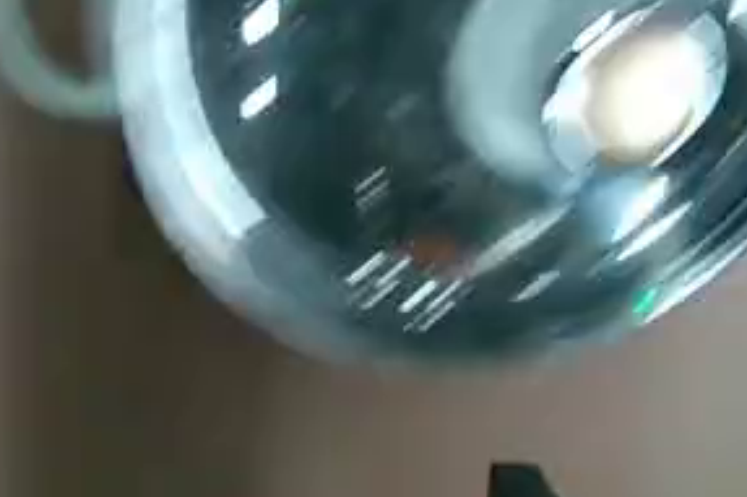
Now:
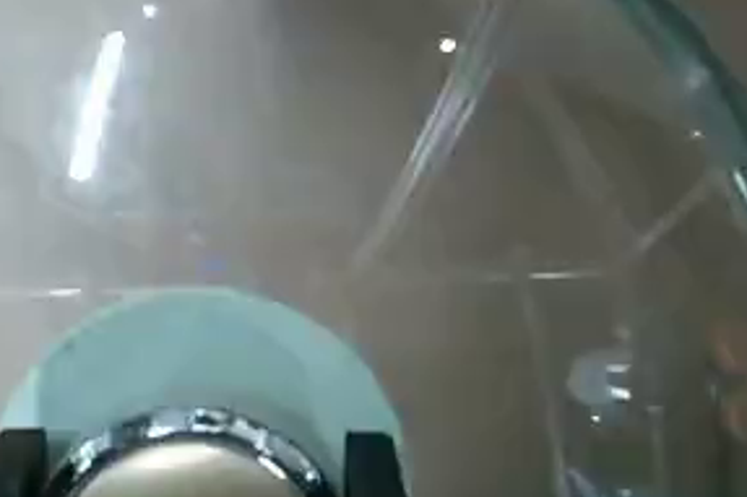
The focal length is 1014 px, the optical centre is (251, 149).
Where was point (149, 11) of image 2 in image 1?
out of view
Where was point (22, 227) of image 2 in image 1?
out of view
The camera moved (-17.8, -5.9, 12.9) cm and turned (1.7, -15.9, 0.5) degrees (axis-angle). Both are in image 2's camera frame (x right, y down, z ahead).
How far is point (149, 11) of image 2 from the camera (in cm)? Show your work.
Same point in image 1: out of view, so can't triangulate
Depth by eye ≈ 24.6 cm
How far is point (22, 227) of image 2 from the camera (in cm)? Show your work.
Same point in image 1: out of view, so can't triangulate
Depth by eye ≈ 27.6 cm
